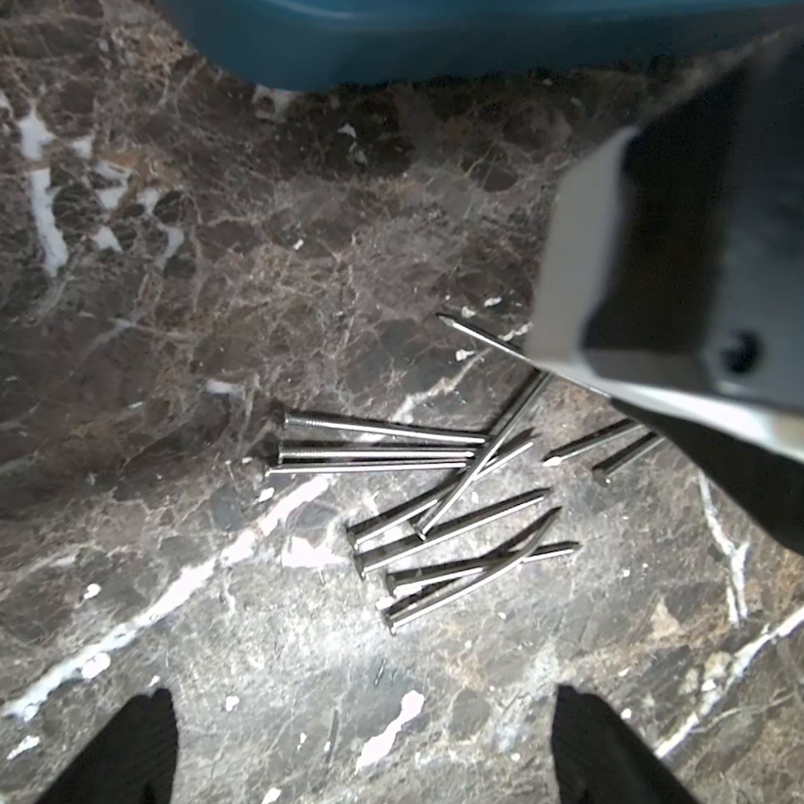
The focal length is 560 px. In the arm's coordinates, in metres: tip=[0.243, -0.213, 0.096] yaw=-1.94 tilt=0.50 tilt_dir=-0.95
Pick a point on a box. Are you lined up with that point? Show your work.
Box: pixel (445, 18)
Where the gripper would land: (292, 561)
Offset right in the picture ~ 0.020 m
Offset up in the picture ~ 0.119 m
Picture right, in the arm's axes = (cos(yaw), sin(yaw)) = (cos(-1.94), sin(-1.94)) = (-0.361, -0.933)
Picture up, in the arm's axes = (-sin(yaw), cos(yaw)) = (0.933, -0.361)
Move = offset right * picture right + offset up * picture up = 0.020 * (-0.361, -0.933) + 0.119 * (0.933, -0.361) = (0.104, -0.062) m
Target = tip + move = (0.243, -0.213) + (0.104, -0.062) = (0.347, -0.275) m
Distance to move = sqrt(0.104**2 + (-0.062)**2) = 0.121 m
Lined up (within 0.02 m)? 0.121 >= 0.02, so no
